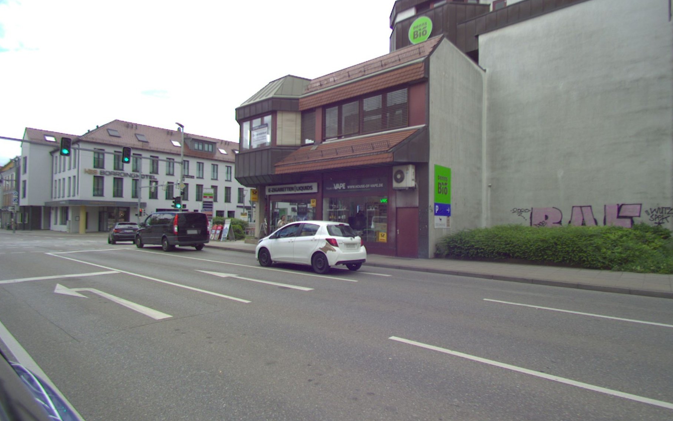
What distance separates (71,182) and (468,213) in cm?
4743

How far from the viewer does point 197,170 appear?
54188 millimetres

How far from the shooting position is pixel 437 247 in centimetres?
1475

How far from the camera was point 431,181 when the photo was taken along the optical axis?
14.5 metres

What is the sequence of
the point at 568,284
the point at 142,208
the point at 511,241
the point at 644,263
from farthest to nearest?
the point at 142,208
the point at 511,241
the point at 644,263
the point at 568,284

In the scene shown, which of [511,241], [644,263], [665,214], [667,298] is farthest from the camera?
[665,214]

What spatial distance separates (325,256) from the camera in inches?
413

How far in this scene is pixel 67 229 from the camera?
44819mm

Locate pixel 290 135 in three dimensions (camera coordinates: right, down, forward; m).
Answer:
(-2.36, -3.72, 19.00)

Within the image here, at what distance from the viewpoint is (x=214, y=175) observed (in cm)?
5622

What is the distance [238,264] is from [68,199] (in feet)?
143

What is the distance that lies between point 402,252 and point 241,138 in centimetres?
1144

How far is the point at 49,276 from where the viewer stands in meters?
10.1

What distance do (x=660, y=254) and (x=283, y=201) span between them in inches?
609

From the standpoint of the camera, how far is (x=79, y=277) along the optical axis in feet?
32.7

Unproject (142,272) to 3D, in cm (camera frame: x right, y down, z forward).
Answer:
(-586, 182, 1126)

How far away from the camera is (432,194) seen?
47.6 feet

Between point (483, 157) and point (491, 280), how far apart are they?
10242 mm

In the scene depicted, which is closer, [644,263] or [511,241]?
[644,263]

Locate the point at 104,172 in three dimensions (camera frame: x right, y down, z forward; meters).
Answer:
(-27.81, -4.51, 44.65)

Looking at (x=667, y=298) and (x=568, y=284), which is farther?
(x=568, y=284)

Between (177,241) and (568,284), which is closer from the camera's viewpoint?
(568,284)

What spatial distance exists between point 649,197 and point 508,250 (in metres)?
6.90
